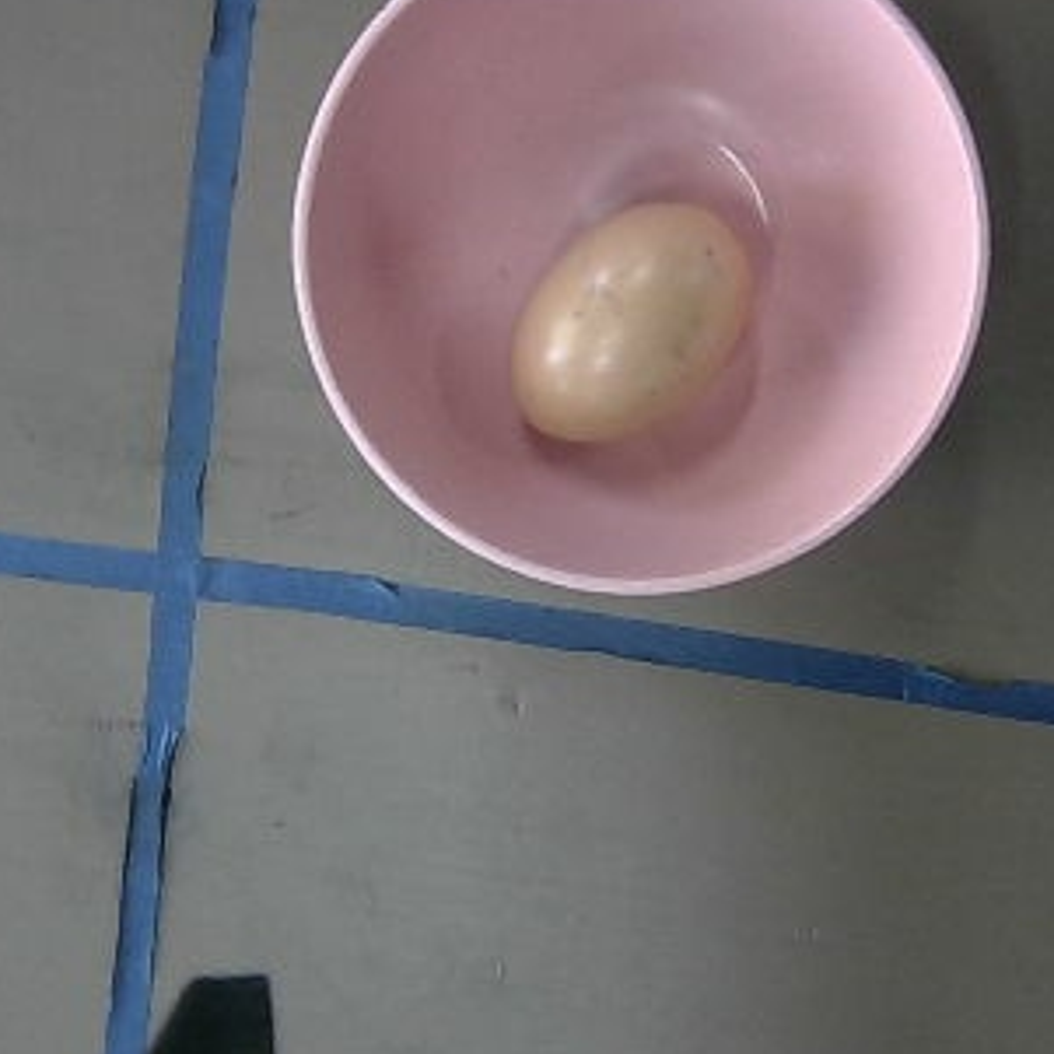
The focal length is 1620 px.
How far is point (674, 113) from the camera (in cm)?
35.5
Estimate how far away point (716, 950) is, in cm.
38.9
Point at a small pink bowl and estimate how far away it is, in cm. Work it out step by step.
Pixel: (597, 57)
Opposite edges: (295, 245), (985, 245)
Span in pixels = 985 - 295 = 690 px
Physical span ~ 13.4 cm
Depth = focal length * physical span / span in pixels = 1620 * 13.4 / 690 = 31.5 cm
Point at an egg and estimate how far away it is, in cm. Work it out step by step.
Pixel: (628, 334)
Opposite edges: (532, 423), (727, 228)
Span in pixels = sqrt((727 - 532)**2 + (423 - 228)**2) = 276 px
Physical span ~ 5.9 cm
Depth = focal length * physical span / span in pixels = 1620 * 5.9 / 276 = 34.6 cm
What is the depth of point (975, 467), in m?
0.370
